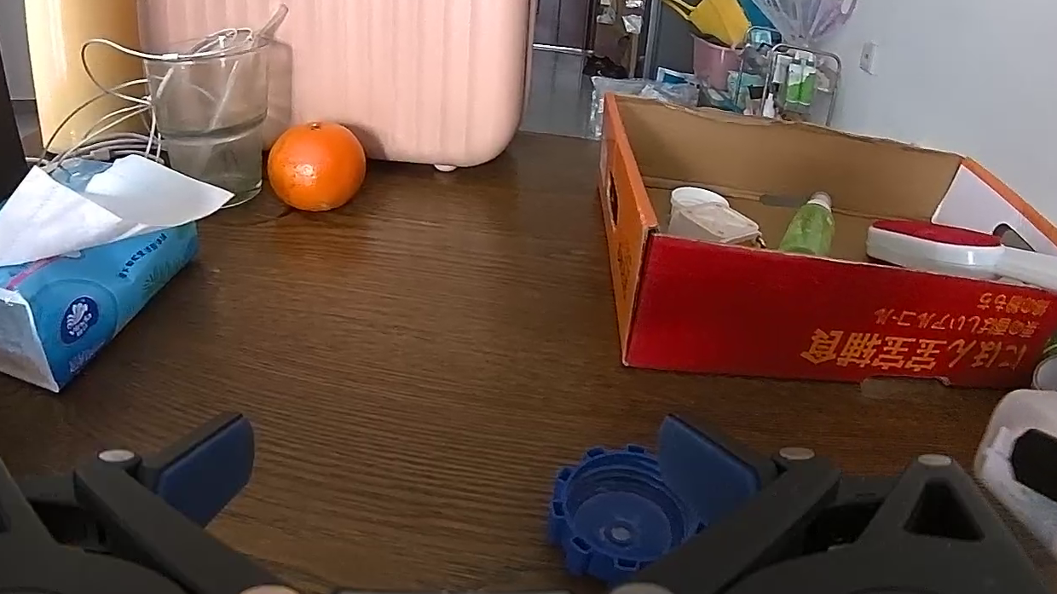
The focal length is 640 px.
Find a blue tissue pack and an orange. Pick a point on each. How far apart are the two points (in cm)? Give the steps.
Blue tissue pack: at (37, 321), depth ≈ 22.7 cm
Orange: at (316, 163), depth ≈ 38.9 cm
Difference in the image plane ≈ 12.5 cm
Depth difference = 38.9 − 22.7 = 16.2 cm
Straight-line distance = √(difference in the image plane² + depth difference²) = √(12.5² + 16.2²) = 20.5 cm
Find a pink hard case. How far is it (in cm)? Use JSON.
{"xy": [407, 32], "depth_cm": 41.3}
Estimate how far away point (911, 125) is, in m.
1.26
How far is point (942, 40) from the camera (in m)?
1.10
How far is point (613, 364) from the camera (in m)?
0.29
